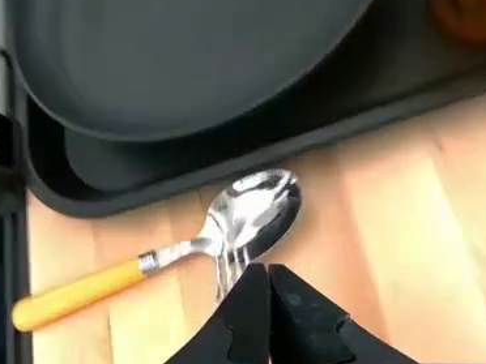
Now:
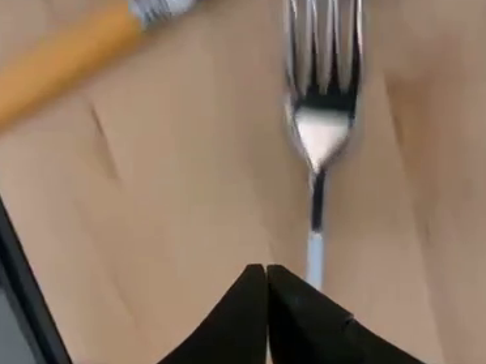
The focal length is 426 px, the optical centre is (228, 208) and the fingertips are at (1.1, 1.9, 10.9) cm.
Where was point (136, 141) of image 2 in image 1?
[128, 339]
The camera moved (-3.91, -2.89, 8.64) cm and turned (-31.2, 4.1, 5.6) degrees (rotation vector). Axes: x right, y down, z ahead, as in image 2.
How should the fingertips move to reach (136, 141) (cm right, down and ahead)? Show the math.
In image 1: (128, 339)
Lens distortion: small
Corrected for the turn = (128, 339) rotated by (31.2, -4.1, -5.6) degrees = (99, 112)
Disparity in x = 99 - 136 = -37 px
Pixels from centre = 99 - 228 = -129 px
Depth = (focal length × move right - pixels from centre × move ahead) / disparity = (426 × (-3.91) - (-129) × 8.64) / (-37) = (-1665.66 - (-1114.56)) / (-37) = -551.1 / (-37) = 14.9 cm
Right of the camera = (x - centre x) × depth / focal length = (136 - 228) × 14.9 / 426 = -3.2 cm
Down from the camera = (y - centre y) × depth / focal length = (141 - 208) × 14.9 / 426 = -2.3 cm
From the fingertips = (right, down, depth) - fingertips = (-3.2, -2.3, 14.9) - (1.1, 1.9, 10.9) = (-4.3, -4.2, 4.0) cm
If I closed now, would that point be between the fingertips? no
